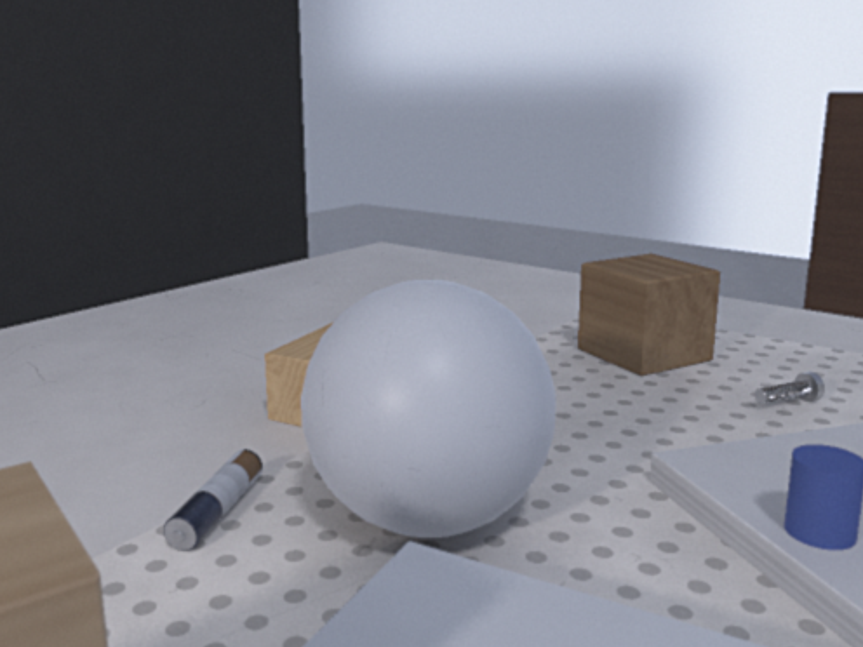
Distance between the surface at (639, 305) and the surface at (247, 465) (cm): 17.9 cm
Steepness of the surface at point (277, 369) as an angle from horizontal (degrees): 90 degrees
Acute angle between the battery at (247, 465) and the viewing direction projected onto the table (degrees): 12 degrees
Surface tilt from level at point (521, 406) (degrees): 76 degrees
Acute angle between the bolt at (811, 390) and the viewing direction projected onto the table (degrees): 65 degrees
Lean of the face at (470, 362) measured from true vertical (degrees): 40 degrees
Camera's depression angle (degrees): 17 degrees
